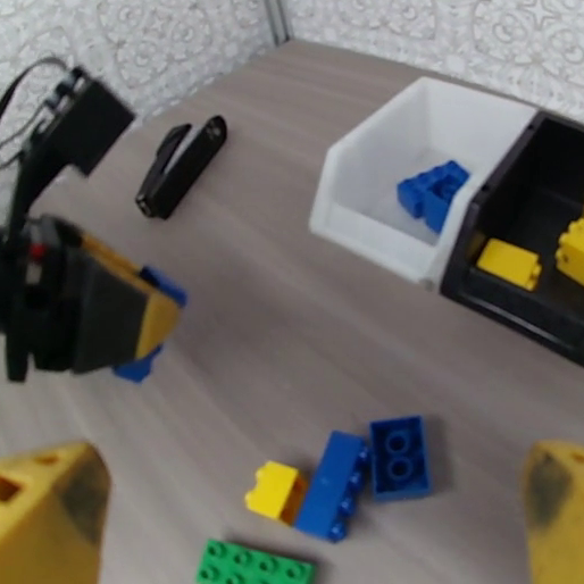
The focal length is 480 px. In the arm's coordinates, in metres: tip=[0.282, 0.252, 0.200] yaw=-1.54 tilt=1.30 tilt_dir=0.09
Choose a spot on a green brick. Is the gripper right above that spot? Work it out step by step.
Green brick: at (227, 564)
Where the gripper would land: (388, 568)
Error right in the picture: about -0.090 m
Error up in the picture: about 0.002 m
Picture right, in the arm's axes = (cos(yaw), sin(yaw)) = (cos(-1.54), sin(-1.54)) = (0.031, -1.000)
Picture up, in the arm's axes = (-sin(yaw), cos(yaw)) = (1.000, 0.031)
Move = error right * picture right + error up * picture up = -0.090 * (0.031, -1.000) + 0.002 * (1.000, 0.031) = (-0.001, 0.090) m
Target = tip + move = (0.282, 0.252) + (-0.001, 0.090) = (0.281, 0.342) m
Length of the move = sqrt((-0.001)^2 + 0.090^2) = 0.090 m
Lined up (within 0.02 m)? 0.090 >= 0.02, so no
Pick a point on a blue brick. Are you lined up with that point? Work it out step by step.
Blue brick: at (338, 482)
Where the gripper would land: (388, 568)
Error right in the picture: about -0.023 m
Error up in the picture: about 0.051 m
Picture right, in the arm's axes = (cos(yaw), sin(yaw)) = (cos(-1.54), sin(-1.54)) = (0.031, -1.000)
Picture up, in the arm's axes = (-sin(yaw), cos(yaw)) = (1.000, 0.031)
Move = error right * picture right + error up * picture up = -0.023 * (0.031, -1.000) + 0.051 * (1.000, 0.031) = (0.050, 0.025) m
Target = tip + move = (0.282, 0.252) + (0.050, 0.025) = (0.332, 0.277) m
Length of the move = sqrt(0.050^2 + 0.025^2) = 0.056 m
Lined up (within 0.02 m)? 0.056 >= 0.02, so no
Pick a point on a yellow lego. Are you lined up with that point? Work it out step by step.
Yellow lego: at (501, 258)
Where the gripper would land: (388, 568)
Error right in the picture: about 0.099 m
Error up in the picture: about 0.192 m
Picture right, in the arm's axes = (cos(yaw), sin(yaw)) = (cos(-1.54), sin(-1.54)) = (0.031, -1.000)
Picture up, in the arm's axes = (-sin(yaw), cos(yaw)) = (1.000, 0.031)
Move = error right * picture right + error up * picture up = 0.099 * (0.031, -1.000) + 0.192 * (1.000, 0.031) = (0.195, -0.093) m
Target = tip + move = (0.282, 0.252) + (0.195, -0.093) = (0.477, 0.159) m
Length of the move = sqrt(0.195^2 + (-0.093)^2) = 0.216 m
Lined up (within 0.02 m)? 0.216 >= 0.02, so no
